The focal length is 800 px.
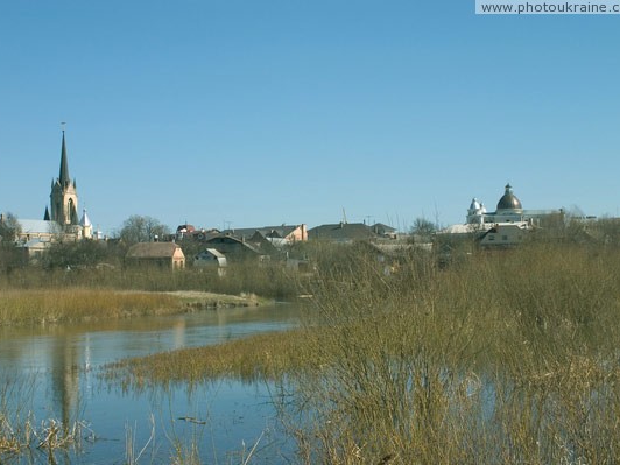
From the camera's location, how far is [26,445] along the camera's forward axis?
11253 millimetres

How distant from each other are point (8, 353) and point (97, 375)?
244 inches

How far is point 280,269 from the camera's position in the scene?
60374mm

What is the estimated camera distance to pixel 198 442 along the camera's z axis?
38.9 ft

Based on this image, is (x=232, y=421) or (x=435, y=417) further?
(x=232, y=421)

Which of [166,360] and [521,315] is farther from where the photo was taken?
[166,360]

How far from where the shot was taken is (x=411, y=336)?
29.2 feet

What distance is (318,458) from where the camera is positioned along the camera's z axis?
7335 millimetres

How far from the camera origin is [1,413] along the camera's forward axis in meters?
10.8

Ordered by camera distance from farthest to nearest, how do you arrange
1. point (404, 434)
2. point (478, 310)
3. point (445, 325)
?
point (478, 310), point (445, 325), point (404, 434)

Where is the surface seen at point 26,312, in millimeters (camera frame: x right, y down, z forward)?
(-12859, 3645, 35855)

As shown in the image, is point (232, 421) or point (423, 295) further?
point (232, 421)

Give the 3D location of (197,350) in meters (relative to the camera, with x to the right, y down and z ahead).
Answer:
(-3.19, 3.34, 22.55)

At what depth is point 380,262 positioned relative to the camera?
10856 mm

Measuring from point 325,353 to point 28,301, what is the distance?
29.7 m

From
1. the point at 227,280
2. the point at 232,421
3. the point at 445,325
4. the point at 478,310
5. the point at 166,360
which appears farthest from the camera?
the point at 227,280

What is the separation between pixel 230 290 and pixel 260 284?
2314 mm

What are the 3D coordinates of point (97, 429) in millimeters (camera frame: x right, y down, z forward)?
(-3572, 3308, 13309)

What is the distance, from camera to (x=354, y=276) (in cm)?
988

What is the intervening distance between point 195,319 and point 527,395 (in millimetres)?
34109

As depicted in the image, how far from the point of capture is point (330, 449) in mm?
6555

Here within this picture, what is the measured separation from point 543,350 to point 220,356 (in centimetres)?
1127

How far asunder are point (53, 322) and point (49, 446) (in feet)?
86.7
